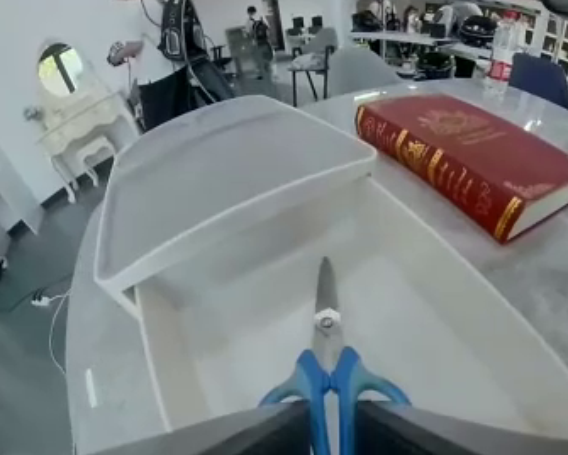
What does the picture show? A pair of blue-handled scissors is in an open white box on a table, with a thick red book beside it and a room with chairs and a white vanity behind.
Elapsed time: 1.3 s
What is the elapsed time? 1.3 seconds
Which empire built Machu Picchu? The Inca Empire built Machu Picchu.
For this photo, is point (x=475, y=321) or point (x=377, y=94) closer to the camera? Point (x=475, y=321) is closer to the camera.
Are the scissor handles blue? Yes, the scissor handles are blue.
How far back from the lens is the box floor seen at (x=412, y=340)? The depth is 5.6 inches.
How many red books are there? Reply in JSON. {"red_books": 1}
